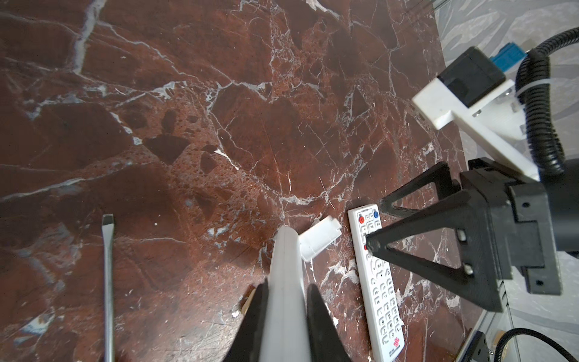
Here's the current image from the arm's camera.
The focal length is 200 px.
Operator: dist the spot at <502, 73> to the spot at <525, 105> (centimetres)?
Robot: Approximately 2.7 centimetres
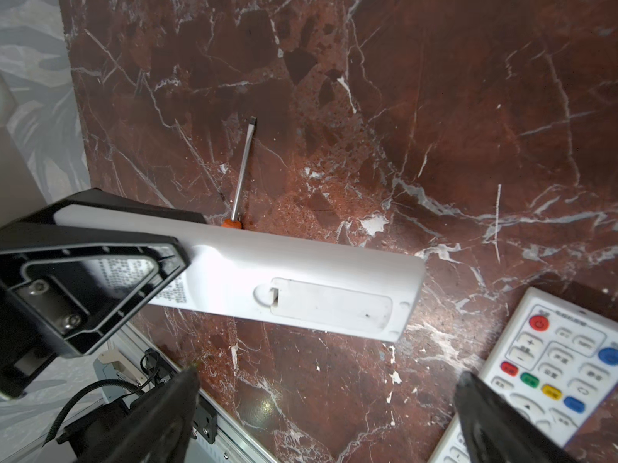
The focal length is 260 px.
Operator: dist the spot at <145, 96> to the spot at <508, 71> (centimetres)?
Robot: Approximately 37.7 centimetres
